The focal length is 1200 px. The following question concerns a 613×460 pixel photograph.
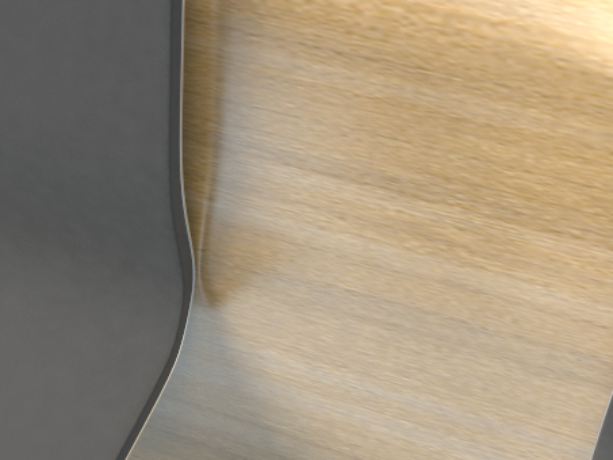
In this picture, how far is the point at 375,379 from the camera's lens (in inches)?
53.7

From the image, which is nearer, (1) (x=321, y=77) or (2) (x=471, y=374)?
(1) (x=321, y=77)

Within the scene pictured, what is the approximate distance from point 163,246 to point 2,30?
0.28 metres

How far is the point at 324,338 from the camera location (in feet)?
4.45

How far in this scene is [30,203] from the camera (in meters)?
1.33

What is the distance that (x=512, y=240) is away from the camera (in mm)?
1199

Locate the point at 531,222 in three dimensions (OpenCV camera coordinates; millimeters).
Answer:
(217, -6, 1180)

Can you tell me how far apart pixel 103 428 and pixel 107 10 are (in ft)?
1.48

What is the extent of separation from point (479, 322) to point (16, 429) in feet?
1.69

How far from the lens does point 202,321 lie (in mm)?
1410

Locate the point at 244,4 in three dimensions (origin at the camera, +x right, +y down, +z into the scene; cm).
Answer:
(-6, -21, 116)

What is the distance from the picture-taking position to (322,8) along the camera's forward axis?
3.74 feet

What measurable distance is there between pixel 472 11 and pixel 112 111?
36cm

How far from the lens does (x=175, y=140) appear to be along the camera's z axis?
1201 mm

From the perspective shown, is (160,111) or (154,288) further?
(154,288)

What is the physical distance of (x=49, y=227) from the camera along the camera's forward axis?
1351mm

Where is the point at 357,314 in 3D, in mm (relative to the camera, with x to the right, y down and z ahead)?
(56, 93, 1321)

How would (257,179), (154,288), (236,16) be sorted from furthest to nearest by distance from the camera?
(154,288) → (257,179) → (236,16)

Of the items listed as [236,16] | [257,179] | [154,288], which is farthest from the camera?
[154,288]

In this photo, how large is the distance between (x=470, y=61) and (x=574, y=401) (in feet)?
1.31

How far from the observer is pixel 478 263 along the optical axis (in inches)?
48.3

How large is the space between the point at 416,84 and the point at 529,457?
47cm

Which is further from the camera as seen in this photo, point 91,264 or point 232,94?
point 91,264
